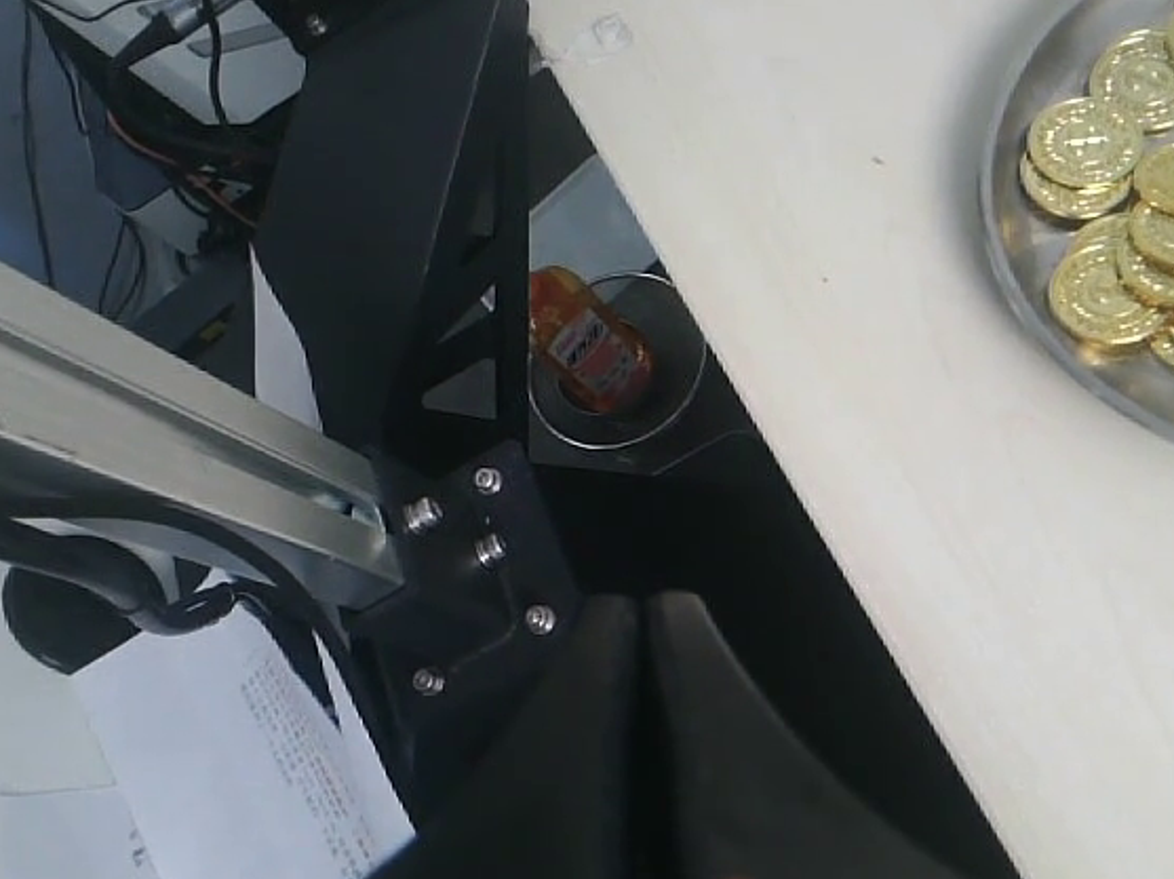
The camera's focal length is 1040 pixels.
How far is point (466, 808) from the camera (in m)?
0.075
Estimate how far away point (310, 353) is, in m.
0.511
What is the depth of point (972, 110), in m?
0.377
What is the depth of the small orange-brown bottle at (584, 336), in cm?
131.0
